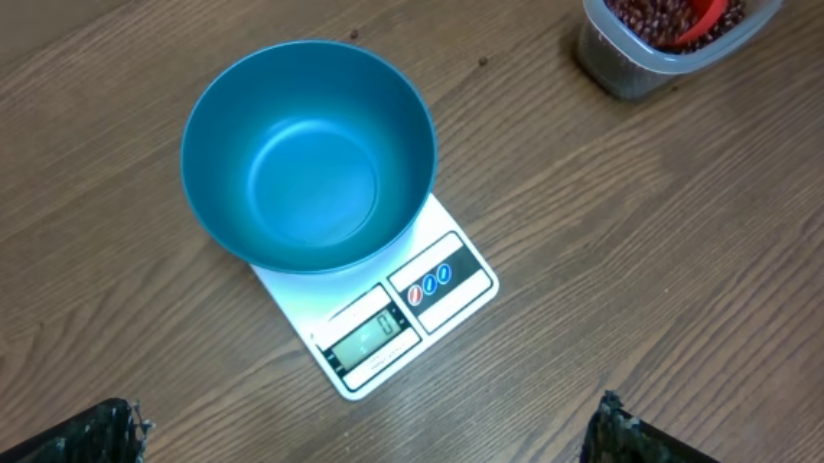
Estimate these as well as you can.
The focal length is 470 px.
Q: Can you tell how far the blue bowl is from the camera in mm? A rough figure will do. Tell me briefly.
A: It's 374 mm away.
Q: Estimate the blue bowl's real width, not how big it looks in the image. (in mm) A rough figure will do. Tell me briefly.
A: Approximately 166 mm.
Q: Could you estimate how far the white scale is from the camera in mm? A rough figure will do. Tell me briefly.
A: Maybe 360 mm.
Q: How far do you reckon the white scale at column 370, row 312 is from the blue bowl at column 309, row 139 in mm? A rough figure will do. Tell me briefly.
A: Straight line: 145 mm.
